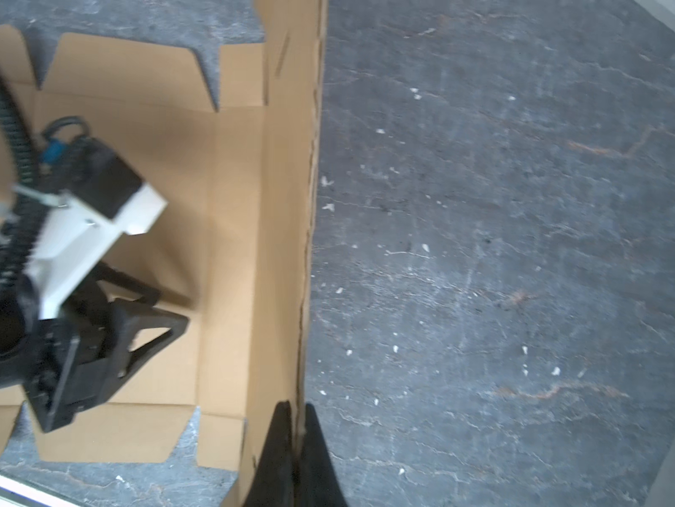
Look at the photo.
Of the spot at pixel column 224, row 130 and the spot at pixel column 454, row 251, the one in front from the camera's view is the spot at pixel column 224, row 130.
Taking depth into account, the spot at pixel column 224, row 130 and the spot at pixel column 167, row 459 are 307 mm apart.
The camera sees the spot at pixel column 324, row 303 at a depth of 292 mm.
The z-distance from the camera to the spot at pixel column 387, row 71 is 300 mm.
From the viewpoint of this photo, the spot at pixel column 398, row 377 is 315 mm away.
